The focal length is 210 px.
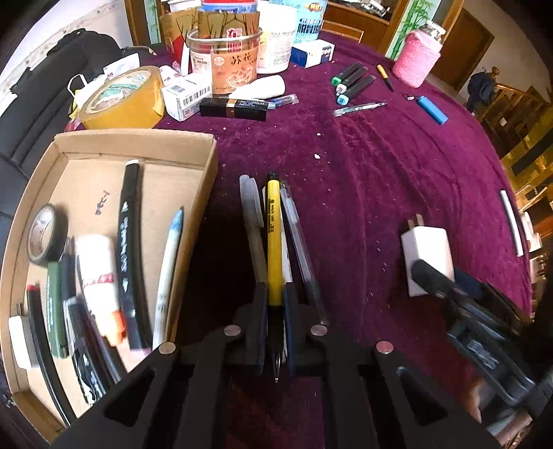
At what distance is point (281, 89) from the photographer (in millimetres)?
208

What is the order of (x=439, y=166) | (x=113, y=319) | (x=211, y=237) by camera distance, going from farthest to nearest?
(x=439, y=166), (x=211, y=237), (x=113, y=319)

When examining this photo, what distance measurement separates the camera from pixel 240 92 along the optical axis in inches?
7.84

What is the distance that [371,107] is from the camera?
0.24 metres

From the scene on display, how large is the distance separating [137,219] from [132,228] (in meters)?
0.01

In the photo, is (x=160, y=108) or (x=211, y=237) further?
(x=160, y=108)

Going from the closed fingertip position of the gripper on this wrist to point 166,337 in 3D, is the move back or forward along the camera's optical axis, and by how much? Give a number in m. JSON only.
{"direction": "back", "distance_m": 0.022}

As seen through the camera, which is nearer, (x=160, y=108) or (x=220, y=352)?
(x=220, y=352)

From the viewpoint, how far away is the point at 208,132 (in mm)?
191

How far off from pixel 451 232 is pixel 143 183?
12.62 inches

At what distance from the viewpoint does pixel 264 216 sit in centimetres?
16.2

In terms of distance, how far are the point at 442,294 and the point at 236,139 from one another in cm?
22.0

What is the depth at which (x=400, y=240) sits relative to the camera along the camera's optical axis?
17.2cm

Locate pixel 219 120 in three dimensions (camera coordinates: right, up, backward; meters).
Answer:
(-0.060, 0.120, -0.199)

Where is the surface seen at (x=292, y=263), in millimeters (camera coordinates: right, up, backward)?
(13, -22, -152)

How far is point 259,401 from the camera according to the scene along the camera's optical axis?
0.369 feet

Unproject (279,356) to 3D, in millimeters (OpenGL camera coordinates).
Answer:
(2, -69, -104)

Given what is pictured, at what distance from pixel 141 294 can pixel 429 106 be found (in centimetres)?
50.8

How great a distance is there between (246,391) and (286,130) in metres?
0.23

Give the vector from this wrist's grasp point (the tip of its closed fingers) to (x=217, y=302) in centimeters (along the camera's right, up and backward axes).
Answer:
(-3.9, -1.3, -0.6)

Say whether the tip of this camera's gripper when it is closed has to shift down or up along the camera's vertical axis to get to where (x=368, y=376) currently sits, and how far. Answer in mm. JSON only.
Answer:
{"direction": "down", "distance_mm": 20}

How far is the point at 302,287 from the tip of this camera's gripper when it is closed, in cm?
2.5

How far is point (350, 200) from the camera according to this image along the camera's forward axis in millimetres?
180

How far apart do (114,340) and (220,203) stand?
0.13m

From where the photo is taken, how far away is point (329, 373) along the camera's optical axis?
0.06 m

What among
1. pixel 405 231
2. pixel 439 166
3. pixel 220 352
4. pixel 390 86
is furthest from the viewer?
pixel 390 86

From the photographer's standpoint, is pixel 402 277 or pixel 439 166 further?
pixel 439 166
